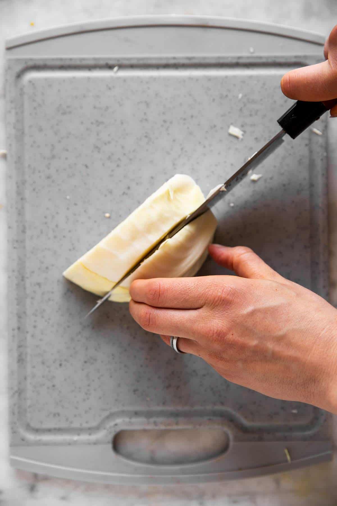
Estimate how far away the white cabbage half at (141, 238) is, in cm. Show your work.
Edge pixels: (82, 288), (199, 186)
Real span ≈ 10.7 cm
Apparent span = √((199 - 82)² + (288 - 186)²) = 155 px
Focal length ≈ 1000 px
Depth = focal length × real span / apparent span = 1000 × 10.7 / 155 = 69.0 cm
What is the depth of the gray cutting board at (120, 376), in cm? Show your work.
Edge pixels: (167, 20), (167, 482)
Real span ≈ 33.2 cm
Apparent span = 482 - 20 = 462 px
Depth = focal length × real span / apparent span = 1000 × 33.2 / 462 = 71.9 cm
